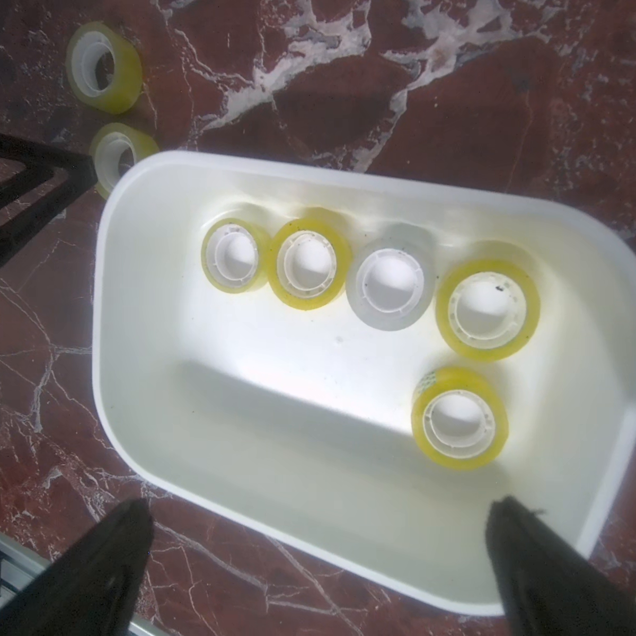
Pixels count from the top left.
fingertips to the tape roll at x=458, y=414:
137 mm
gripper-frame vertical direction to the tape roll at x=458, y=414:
down
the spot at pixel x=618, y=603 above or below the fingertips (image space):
below
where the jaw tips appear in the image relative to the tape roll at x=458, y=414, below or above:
below
